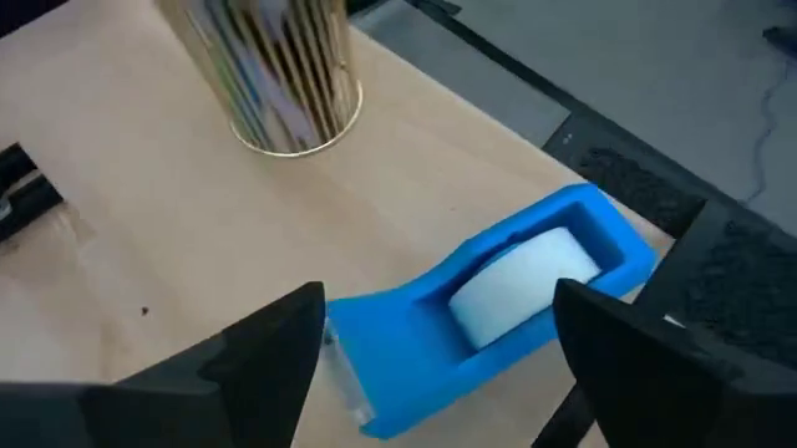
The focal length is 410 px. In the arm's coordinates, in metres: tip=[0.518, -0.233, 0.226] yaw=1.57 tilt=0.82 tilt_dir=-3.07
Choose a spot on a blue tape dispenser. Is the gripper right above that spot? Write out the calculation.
Blue tape dispenser: at (498, 305)
Where the gripper would land: (438, 325)
Offset right in the image ≈ 0.019 m
Offset up in the image ≈ 0.002 m
Image right, in the arm's axes = (cos(yaw), sin(yaw)) = (cos(1.57), sin(1.57)) = (0.001, 1.000)
Image up, in the arm's axes = (-sin(yaw), cos(yaw)) = (-1.000, 0.001)
Move = offset right × image right + offset up × image up = 0.019 × (0.001, 1.000) + 0.002 × (-1.000, 0.001) = (-0.002, 0.019) m
New position = tip + move = (0.518, -0.233) + (-0.002, 0.019) = (0.516, -0.214) m
Length of the move = √((-0.002)² + 0.019²) = 0.019 m
Lined up (within 0.02 m)? 0.019 < 0.02, so yes
